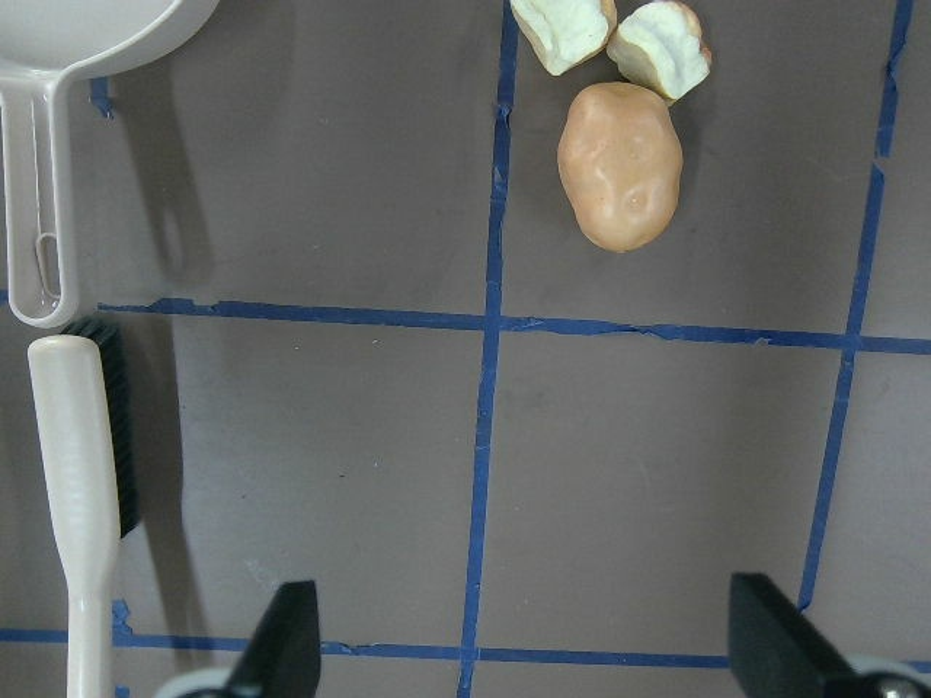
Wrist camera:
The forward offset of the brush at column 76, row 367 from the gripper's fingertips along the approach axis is 8.8 inches.
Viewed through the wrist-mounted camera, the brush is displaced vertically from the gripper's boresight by 0.9 inches up.
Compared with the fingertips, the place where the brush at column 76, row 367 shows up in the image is higher.
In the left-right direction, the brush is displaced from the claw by 9.2 inches left.
